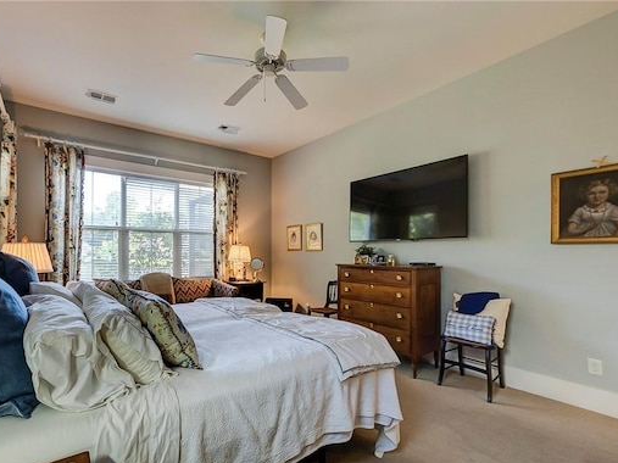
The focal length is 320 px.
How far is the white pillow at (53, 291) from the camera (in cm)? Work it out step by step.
Endpoints: (29, 288), (80, 302)
Real size ≈ 30.0 cm
Size in pixels = sqrt((80 - 29)^2 + (302 - 288)^2) = 53 px
Depth = focal length * real size / size in pixels = 320 * 30.0 / 53 = 181.1 cm
